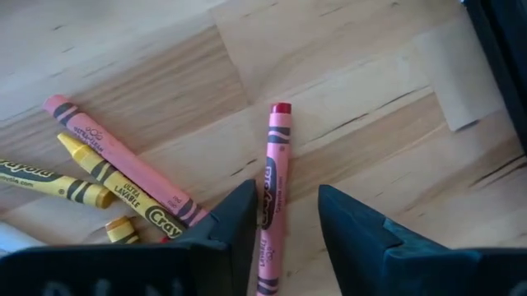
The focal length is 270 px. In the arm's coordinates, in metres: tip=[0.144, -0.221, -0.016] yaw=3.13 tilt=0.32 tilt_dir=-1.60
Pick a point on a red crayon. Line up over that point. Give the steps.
Red crayon: at (272, 176)
Where the gripper would land: (293, 193)
Offset right in the image: about -0.009 m
Offset up in the image: about 0.007 m
Image right, in the arm's axes = (cos(yaw), sin(yaw)) = (cos(3.13), sin(3.13)) = (-1.000, 0.012)
Image up, in the arm's axes = (-sin(yaw), cos(yaw)) = (-0.012, -1.000)
Move = offset right * image right + offset up * image up = -0.009 * (-1.000, 0.012) + 0.007 * (-0.012, -1.000) = (0.009, -0.007) m
New position = tip + move = (0.144, -0.221) + (0.009, -0.007) = (0.153, -0.228) m
Length of the move = sqrt(0.009^2 + (-0.007)^2) = 0.011 m
Lined up before moving (within 0.02 m)? 0.011 < 0.02, so yes
